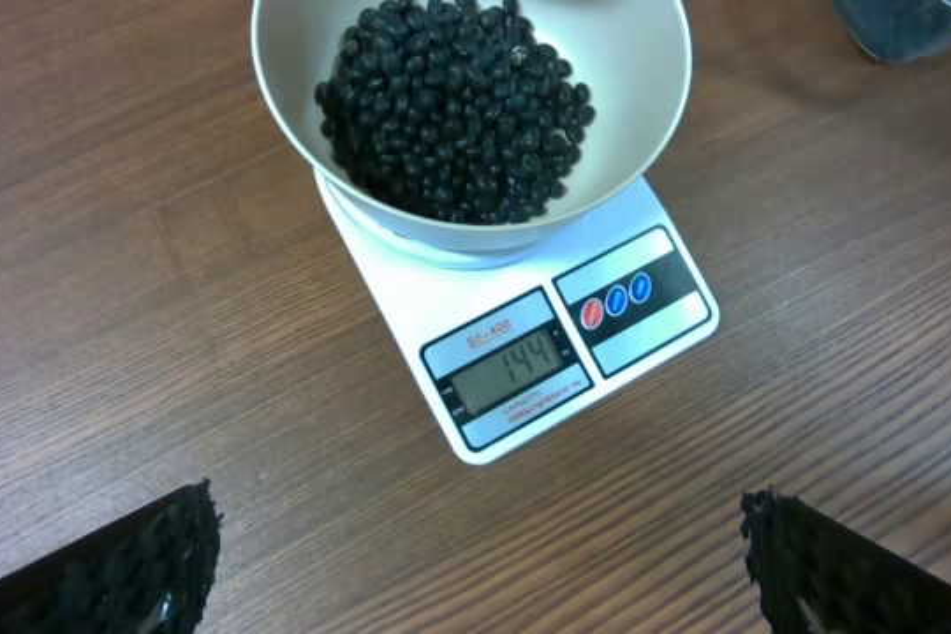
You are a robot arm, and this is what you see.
the display at (527, 360) horizontal offset from tool tip: Right 1.5 cm.
remaining end effector advance to the scale at (532, 326): 17.5 cm.
the display at (527, 360) offset from the gripper tips along pointing direction: 16.6 cm.
wrist image vertical delta from the gripper axis to the bowl at (622, 37): Up 7.3 cm.
fingers to the bowl at (622, 37) forward along the approach axis: 22.2 cm.
side shift to align with the scale at (532, 326): Right 1.8 cm.
L/R of the bowl at (622, 37) w.r.t. gripper: Right.
